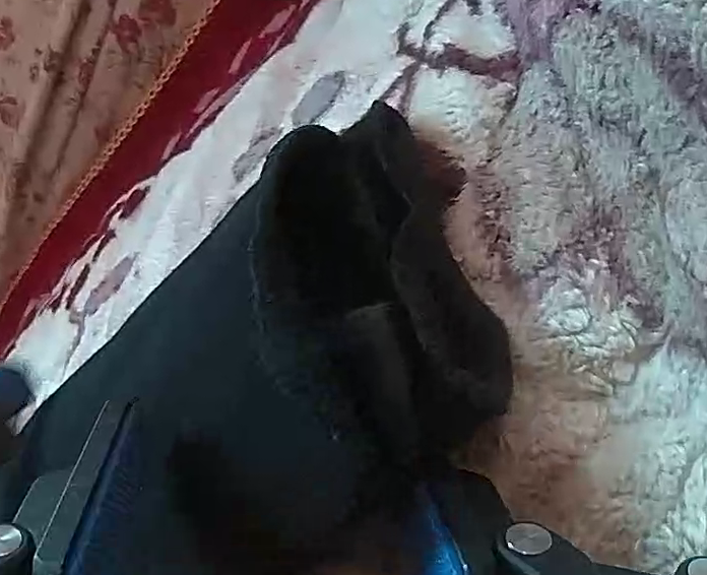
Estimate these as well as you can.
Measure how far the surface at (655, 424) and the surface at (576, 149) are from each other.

~0.059 m

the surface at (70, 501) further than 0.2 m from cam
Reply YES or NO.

NO

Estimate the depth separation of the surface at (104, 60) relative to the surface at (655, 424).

The gap is 0.290 m.

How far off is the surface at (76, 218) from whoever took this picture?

About 0.419 m from the camera.

